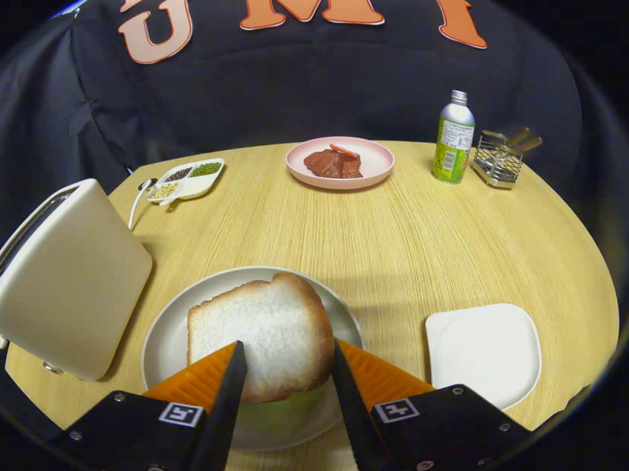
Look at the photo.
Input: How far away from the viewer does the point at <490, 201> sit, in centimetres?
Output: The camera is 36.2 centimetres from the point at <490, 201>.
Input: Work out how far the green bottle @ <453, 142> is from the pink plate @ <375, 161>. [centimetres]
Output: ~16.7 centimetres
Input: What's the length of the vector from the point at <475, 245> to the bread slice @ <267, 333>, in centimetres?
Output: roughly 29.3 centimetres
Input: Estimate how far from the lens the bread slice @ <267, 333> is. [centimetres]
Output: The depth is 14.2 centimetres.
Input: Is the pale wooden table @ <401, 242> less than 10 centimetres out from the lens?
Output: no
